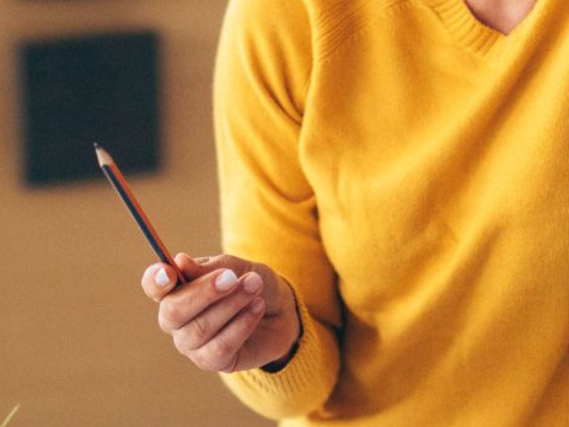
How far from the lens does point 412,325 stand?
1491 millimetres

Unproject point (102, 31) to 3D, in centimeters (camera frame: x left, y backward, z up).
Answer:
(22, -246, 22)

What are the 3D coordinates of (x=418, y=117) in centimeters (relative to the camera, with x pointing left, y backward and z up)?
(-9, -148, 7)

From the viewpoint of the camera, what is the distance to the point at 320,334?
4.90 feet

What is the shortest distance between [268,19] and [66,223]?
1.07 m

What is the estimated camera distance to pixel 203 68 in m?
2.51

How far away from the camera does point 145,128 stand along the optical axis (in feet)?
8.15

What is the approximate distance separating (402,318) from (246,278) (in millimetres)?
151

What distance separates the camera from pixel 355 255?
1494 millimetres

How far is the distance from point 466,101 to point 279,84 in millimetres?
132

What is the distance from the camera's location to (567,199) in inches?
55.9

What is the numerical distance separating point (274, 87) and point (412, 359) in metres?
0.22

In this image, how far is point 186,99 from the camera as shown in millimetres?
2511

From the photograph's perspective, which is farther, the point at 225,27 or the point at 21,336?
the point at 21,336

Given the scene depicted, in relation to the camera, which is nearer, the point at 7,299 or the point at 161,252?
the point at 161,252

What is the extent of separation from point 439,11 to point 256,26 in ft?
0.43

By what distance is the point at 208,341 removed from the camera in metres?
1.37

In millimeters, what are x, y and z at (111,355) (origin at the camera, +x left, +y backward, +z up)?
(214, -2543, -174)

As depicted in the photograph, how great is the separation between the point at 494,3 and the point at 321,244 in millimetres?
217

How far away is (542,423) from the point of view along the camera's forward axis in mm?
1501

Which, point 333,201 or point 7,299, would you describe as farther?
point 7,299
